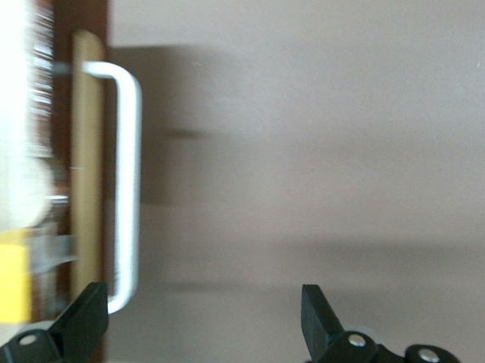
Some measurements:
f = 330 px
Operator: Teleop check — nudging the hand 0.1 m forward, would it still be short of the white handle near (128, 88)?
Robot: no
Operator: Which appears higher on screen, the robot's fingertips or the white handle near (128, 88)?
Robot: the white handle near (128, 88)
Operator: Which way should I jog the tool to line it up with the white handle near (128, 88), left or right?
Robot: left
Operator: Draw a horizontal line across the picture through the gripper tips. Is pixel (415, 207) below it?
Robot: no
